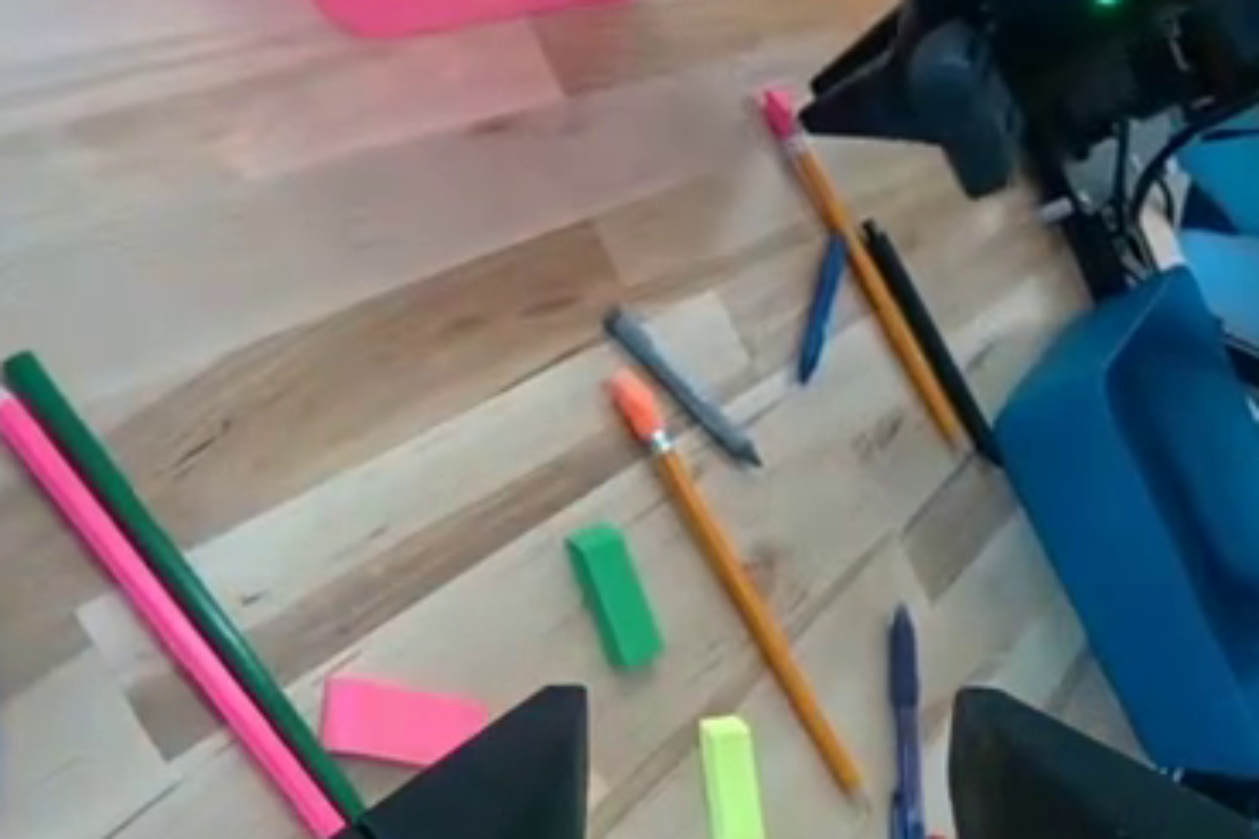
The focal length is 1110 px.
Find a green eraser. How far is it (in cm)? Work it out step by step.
Location: (605, 574)
Edges: (590, 531), (642, 664)
Span in the image = √((642 − 590)² + (664 − 531)²) = 143 px
Real span ≈ 5.0 cm
Distance from the camera = focal length × real span / span in the image = 1110 × 5.0 / 143 = 38.8 cm
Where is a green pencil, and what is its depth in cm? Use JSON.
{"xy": [32, 383], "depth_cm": 27.0}
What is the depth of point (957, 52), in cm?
40.5
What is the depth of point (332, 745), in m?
0.31
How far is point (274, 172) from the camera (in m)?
0.33
